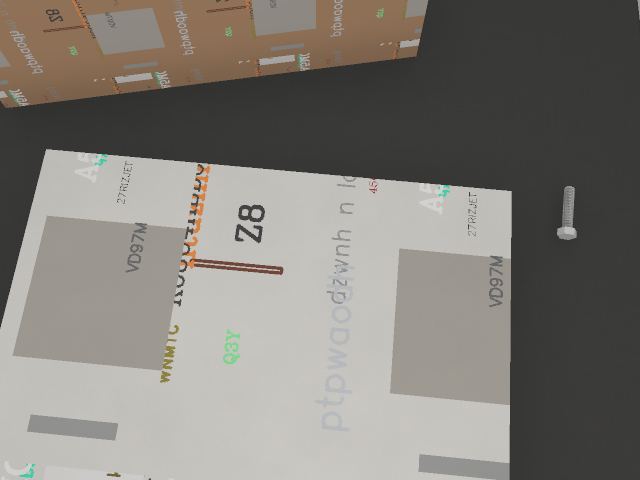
Query: Tell me the distance from the camera to the bolt at 567,215.
Result: The range from the camera to the bolt at 567,215 is 34.7 cm.
Query: Next, the distance between the bolt at 567,215 and the surface at 511,332.
Result: Going straight from the bolt at 567,215 to the surface at 511,332 covers 6.3 cm.
Query: Estimate how far from the lens the surface at 511,332 is.
Result: The z-distance from the camera to the surface at 511,332 is 33.4 cm.
Query: Okay, the surface at 413,136 versus the surface at 97,469: which one's closer to the camera?
Result: Between the surface at 413,136 and the surface at 97,469, the one closer to the camera is the surface at 97,469.
